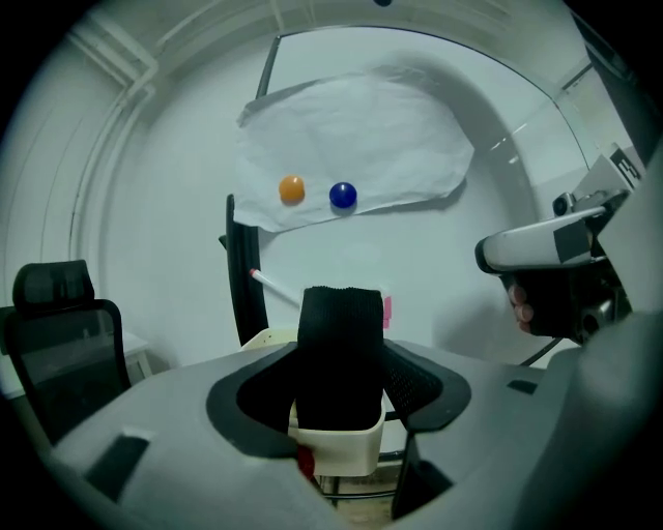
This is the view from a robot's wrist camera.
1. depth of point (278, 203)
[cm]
16.4 centimetres
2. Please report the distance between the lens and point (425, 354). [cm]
7.5 centimetres
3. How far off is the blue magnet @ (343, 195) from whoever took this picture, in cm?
15.4 centimetres
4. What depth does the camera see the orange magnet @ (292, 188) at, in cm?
15.9 centimetres
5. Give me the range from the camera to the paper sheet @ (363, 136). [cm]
14.8 centimetres
